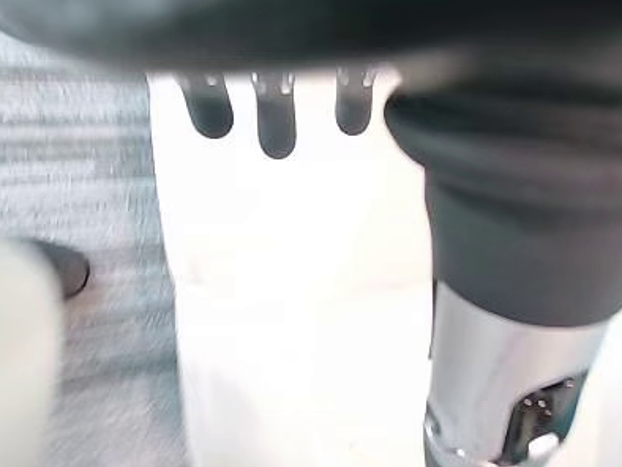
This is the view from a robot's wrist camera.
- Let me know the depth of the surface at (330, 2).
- 5.3 centimetres
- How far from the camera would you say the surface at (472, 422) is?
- 7.6 centimetres
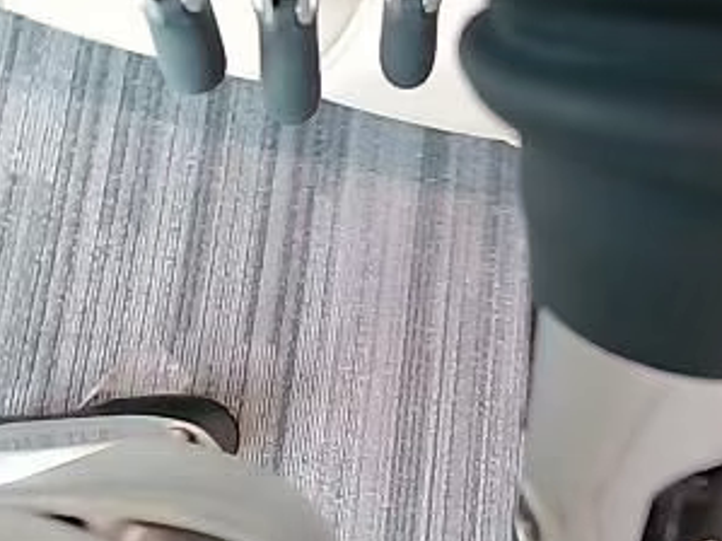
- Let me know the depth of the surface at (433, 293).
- 66.5 centimetres
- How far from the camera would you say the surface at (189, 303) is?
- 58.8 centimetres
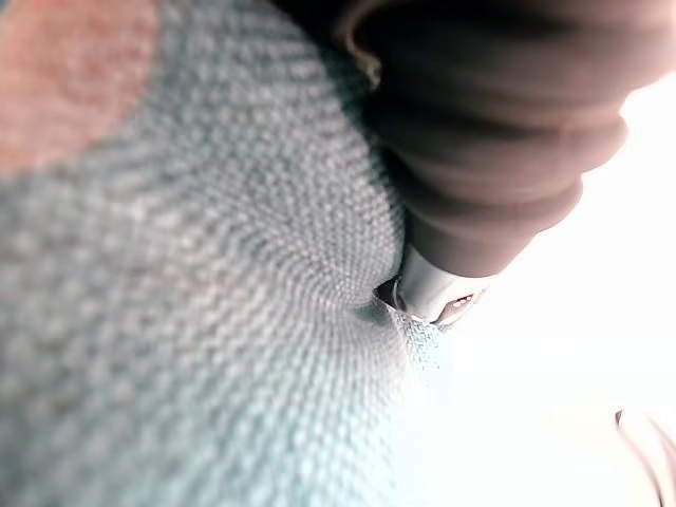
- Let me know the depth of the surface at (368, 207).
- 6.8 centimetres
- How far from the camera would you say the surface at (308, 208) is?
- 6.2 centimetres
